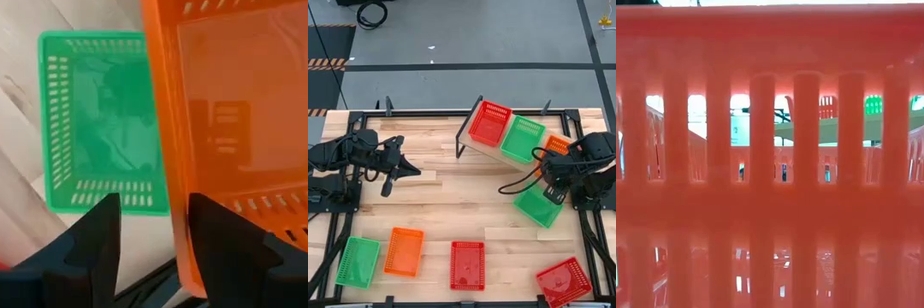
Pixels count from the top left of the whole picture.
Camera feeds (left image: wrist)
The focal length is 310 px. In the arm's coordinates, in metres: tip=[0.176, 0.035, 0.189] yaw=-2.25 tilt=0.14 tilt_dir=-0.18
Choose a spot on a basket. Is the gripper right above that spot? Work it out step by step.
Basket: at (283, 122)
Going straight down, the gripper lands at: (154, 122)
Gap right in the image ≈ 0.078 m
Gap up in the image ≈ 0.018 m
Image right, in the arm's axes = (cos(yaw), sin(yaw)) = (cos(-2.25), sin(-2.25)) = (-0.628, -0.778)
Image up, in the arm's axes = (-sin(yaw), cos(yaw)) = (0.778, -0.628)
Move = gap right × image right + gap up × image up = 0.078 × (-0.628, -0.778) + 0.018 × (0.778, -0.628) = (-0.035, -0.072) m
Target = tip + move = (0.176, 0.035) + (-0.035, -0.072) = (0.141, -0.037) m
Distance to move = √((-0.035)² + (-0.072)²) = 0.080 m
Lined up (within 0.02 m)? 0.080 ≥ 0.02, so no
